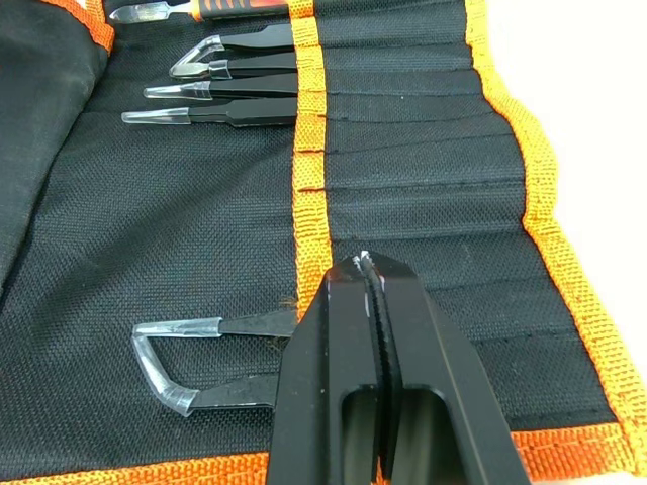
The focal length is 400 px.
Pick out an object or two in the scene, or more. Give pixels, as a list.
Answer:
- orange band [311,193]
- clear cap [183,328]

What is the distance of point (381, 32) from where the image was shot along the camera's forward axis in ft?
0.503

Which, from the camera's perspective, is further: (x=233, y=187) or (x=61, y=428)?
(x=233, y=187)

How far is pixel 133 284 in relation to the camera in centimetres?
10.6

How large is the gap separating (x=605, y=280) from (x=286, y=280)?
3.22 inches

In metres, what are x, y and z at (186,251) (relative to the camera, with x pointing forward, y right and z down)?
(0.111, -0.038, 0.004)

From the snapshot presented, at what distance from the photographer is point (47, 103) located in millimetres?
139

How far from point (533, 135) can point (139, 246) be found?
0.123m

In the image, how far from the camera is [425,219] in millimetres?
113

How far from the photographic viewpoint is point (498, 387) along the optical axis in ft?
0.292

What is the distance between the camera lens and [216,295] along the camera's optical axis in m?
0.106

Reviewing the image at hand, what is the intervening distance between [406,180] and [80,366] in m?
0.098

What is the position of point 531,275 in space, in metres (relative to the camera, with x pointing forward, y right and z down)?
(0.103, 0.054, 0.010)

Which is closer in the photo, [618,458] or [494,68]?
[618,458]

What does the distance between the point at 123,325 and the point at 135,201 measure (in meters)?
0.041

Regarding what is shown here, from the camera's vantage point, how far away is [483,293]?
10.1 cm

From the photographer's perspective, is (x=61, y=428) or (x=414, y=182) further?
(x=414, y=182)

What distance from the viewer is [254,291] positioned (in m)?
0.106
